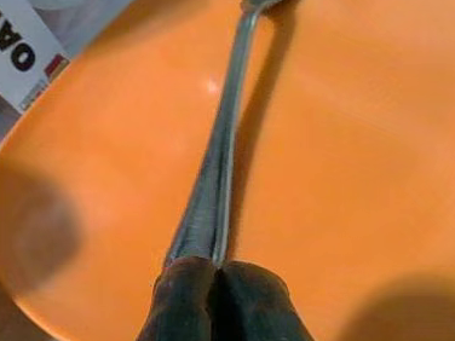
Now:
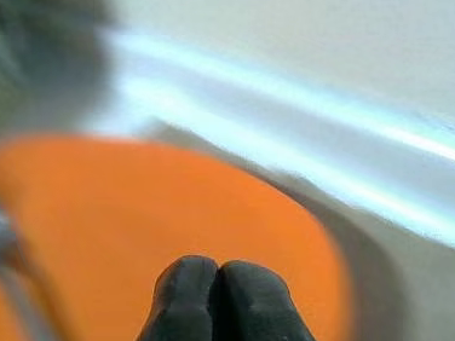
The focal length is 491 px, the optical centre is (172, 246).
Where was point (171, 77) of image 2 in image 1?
out of view
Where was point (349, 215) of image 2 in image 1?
out of view
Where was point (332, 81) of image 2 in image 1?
out of view
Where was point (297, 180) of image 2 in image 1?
out of view
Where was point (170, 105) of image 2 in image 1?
out of view
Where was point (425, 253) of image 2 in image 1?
out of view
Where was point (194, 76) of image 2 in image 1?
out of view
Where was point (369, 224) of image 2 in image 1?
out of view
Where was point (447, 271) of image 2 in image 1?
out of view
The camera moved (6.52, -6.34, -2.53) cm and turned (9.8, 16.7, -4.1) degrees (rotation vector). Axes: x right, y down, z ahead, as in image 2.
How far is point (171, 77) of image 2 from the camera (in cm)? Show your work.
Match in image 1: out of view, so can't triangulate
Depth by eye ≈ 29.9 cm
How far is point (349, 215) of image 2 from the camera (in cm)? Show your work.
Match in image 1: out of view, so can't triangulate
Depth by eye ≈ 21.1 cm
